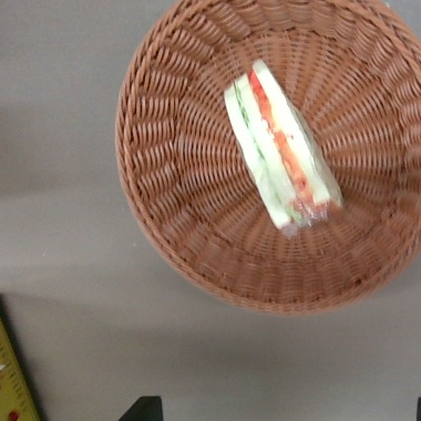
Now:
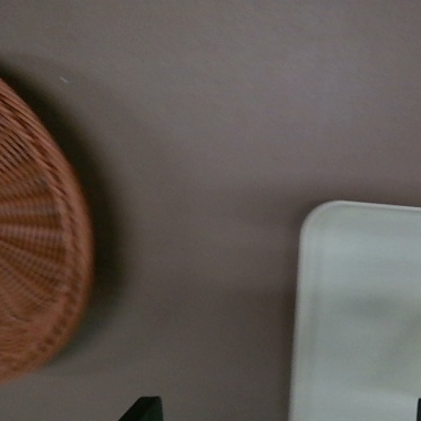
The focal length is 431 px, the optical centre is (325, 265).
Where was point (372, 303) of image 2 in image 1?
out of view
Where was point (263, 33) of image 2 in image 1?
out of view
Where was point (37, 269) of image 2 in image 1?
[370, 195]
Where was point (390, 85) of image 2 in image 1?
out of view
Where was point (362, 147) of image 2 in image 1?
out of view
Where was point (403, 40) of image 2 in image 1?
out of view
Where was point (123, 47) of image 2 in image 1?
out of view
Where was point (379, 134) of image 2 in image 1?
out of view
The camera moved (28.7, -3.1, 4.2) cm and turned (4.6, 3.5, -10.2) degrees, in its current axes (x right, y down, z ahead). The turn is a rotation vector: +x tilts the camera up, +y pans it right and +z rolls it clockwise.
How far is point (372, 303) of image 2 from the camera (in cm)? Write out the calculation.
Match in image 1: out of view, so can't triangulate
Estimated depth: about 40.1 cm
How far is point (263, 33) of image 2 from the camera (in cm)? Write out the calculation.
Match in image 1: out of view, so can't triangulate
Estimated depth: about 33.5 cm
